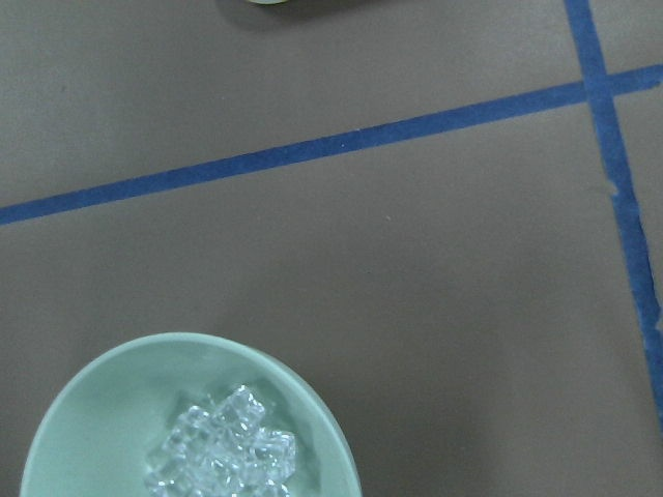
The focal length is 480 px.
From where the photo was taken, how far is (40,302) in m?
0.259

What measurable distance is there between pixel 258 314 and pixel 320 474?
7.7 centimetres

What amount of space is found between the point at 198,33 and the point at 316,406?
0.661 feet

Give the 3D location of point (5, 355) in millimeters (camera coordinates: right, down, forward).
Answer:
(-179, 59, 260)

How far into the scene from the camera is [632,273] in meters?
0.199

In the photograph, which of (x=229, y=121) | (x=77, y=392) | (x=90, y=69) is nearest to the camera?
(x=77, y=392)

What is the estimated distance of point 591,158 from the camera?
20.7 centimetres

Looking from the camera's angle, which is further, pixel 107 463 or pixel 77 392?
pixel 107 463

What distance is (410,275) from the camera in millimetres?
219

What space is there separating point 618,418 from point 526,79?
0.494 feet

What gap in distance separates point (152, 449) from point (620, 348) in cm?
21.0

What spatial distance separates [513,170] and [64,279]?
9.24 inches

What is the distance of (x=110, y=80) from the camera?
264 mm

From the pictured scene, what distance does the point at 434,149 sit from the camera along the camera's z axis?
8.73 inches

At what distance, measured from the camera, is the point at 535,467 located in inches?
7.87

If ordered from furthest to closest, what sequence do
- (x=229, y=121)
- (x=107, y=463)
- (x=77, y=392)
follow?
(x=229, y=121), (x=107, y=463), (x=77, y=392)

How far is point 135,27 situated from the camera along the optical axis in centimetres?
26.4

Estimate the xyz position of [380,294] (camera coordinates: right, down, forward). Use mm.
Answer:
(22, 22, 221)

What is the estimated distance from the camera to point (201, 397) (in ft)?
0.726

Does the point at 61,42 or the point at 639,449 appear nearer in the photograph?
the point at 639,449

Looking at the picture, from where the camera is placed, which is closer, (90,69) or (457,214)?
(457,214)

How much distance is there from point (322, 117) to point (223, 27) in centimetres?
7.6

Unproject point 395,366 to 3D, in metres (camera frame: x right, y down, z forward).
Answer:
(0.028, 0.054, 0.216)
